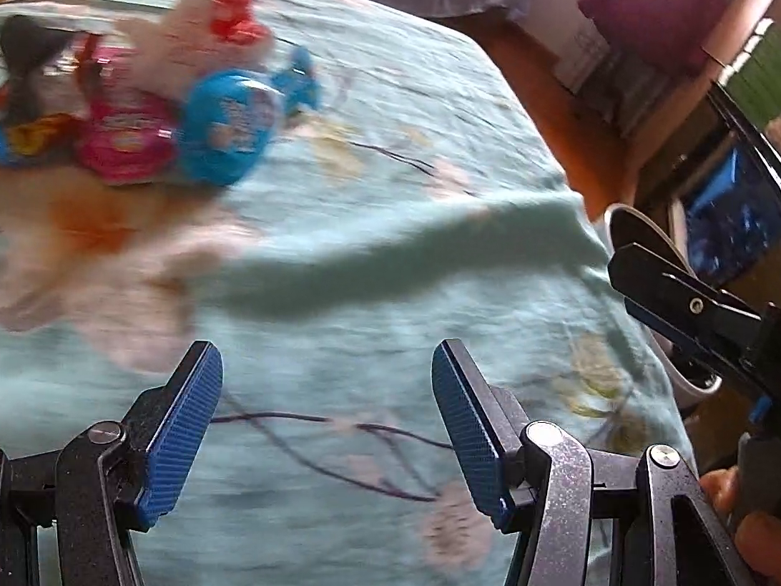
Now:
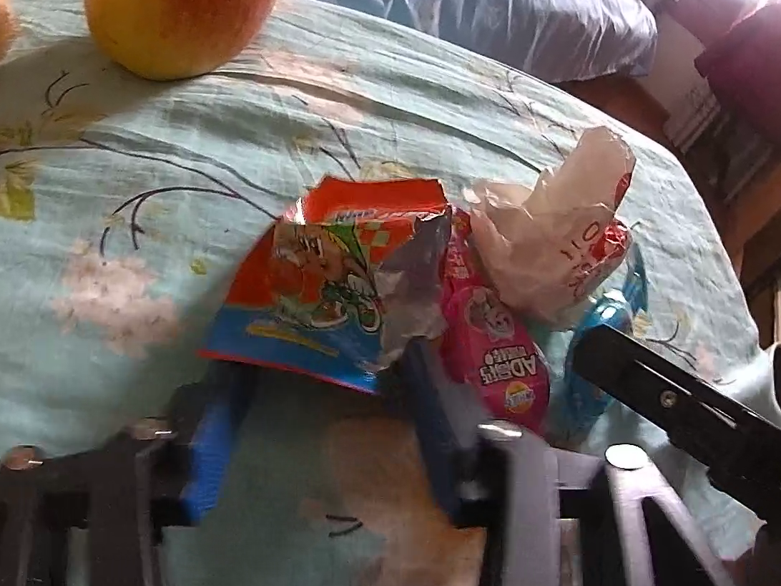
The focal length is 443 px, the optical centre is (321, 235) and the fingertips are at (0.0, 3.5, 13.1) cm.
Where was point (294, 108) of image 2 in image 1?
[44, 12]
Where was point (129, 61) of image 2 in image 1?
out of view
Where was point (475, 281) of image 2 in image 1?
[119, 77]
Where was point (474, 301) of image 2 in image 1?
[115, 89]
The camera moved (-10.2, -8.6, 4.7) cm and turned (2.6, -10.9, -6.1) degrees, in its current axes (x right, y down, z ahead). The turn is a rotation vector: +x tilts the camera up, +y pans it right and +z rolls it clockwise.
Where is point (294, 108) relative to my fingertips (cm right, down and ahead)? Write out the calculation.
Match in image 1: (44, 12)
Lens distortion: too large to triangulate
Depth by eye: about 19.6 cm
Right of the camera: about -1.3 cm
Down from the camera: about -5.8 cm
Offset = (right, down, depth) - fingertips = (-1.3, -5.8, 19.6) - (0.0, 3.5, 13.1) = (-1.3, -9.3, 6.5) cm
Would closing now pinch that exact spot? no
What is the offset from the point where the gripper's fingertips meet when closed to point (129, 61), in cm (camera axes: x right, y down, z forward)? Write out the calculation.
Match in image 1: out of view, so can't triangulate
Depth by eye: about 17.3 cm
Right of the camera: about -8.6 cm
Down from the camera: about -7.8 cm
Offset = (right, down, depth) - fingertips = (-8.6, -7.8, 17.3) - (0.0, 3.5, 13.1) = (-8.6, -11.3, 4.2) cm
Would closing now pinch that exact spot? no
